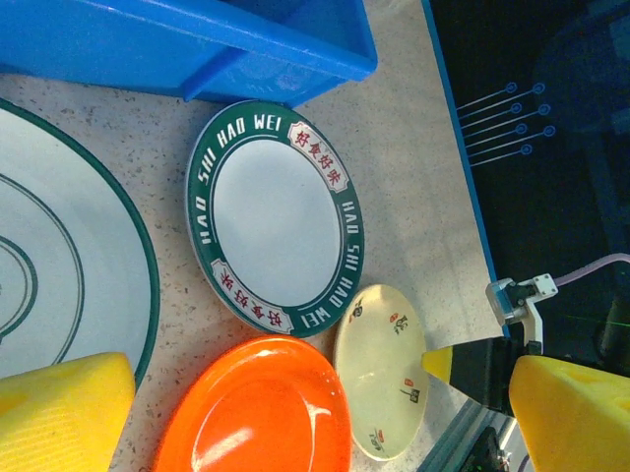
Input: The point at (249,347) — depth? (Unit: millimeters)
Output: 235 mm or so.
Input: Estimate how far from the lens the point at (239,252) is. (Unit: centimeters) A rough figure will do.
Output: That's 26 cm.
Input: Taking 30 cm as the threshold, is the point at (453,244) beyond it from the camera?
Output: Yep
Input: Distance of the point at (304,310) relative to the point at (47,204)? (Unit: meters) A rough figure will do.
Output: About 0.18 m.
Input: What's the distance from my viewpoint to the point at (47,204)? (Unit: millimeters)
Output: It's roughly 182 mm from the lens.
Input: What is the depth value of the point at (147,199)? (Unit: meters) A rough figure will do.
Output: The point at (147,199) sits about 0.23 m away.
